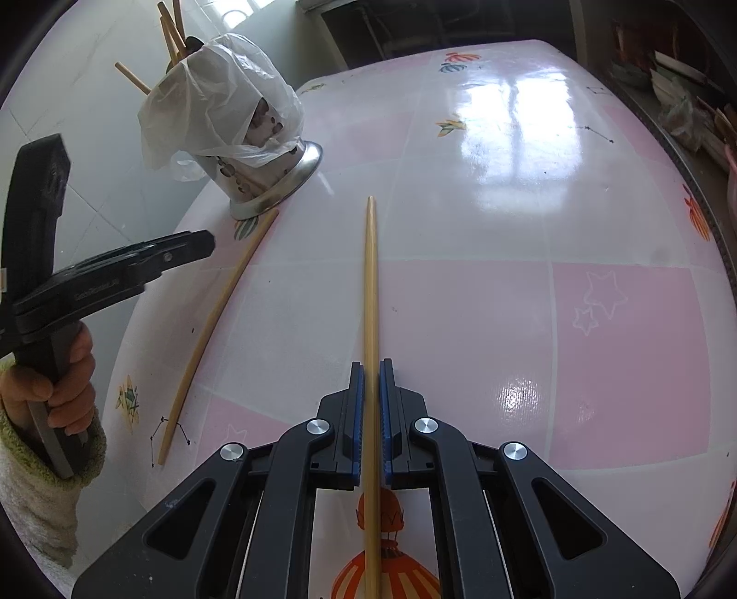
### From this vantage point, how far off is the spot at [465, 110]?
Its depth is about 21.7 centimeters.

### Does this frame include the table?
yep

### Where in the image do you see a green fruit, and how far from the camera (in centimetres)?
There isn't a green fruit in this view.

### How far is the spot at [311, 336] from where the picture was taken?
Maybe 15.4 centimeters.

